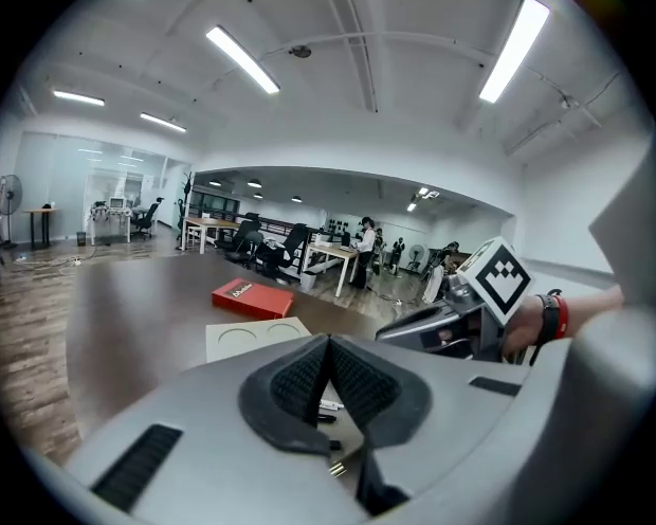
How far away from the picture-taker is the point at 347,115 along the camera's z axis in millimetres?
2123

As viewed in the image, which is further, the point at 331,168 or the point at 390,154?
the point at 331,168

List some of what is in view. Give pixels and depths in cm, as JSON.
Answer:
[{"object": "red book", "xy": [251, 299], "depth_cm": 47.9}]

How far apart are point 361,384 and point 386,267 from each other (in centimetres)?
519.9

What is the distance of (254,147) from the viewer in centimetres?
272.6

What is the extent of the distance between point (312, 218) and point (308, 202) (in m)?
0.548

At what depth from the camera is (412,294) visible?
3.589m

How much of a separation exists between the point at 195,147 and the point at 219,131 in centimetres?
84.9

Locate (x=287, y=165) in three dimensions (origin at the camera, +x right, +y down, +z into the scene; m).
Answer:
(-0.736, -1.762, 2.574)

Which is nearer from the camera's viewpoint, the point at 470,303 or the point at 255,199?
the point at 470,303

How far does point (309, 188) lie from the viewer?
4.723 meters

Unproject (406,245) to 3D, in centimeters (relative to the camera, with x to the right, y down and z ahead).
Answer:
(244.4, -53.5, 464.3)

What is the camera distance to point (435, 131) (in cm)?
177.6

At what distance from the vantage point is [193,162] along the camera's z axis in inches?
126.66

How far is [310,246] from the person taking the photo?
255.7 centimetres

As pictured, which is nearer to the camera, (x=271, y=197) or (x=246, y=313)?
(x=246, y=313)

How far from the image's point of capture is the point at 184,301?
392 mm

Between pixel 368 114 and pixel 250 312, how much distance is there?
3.180 m
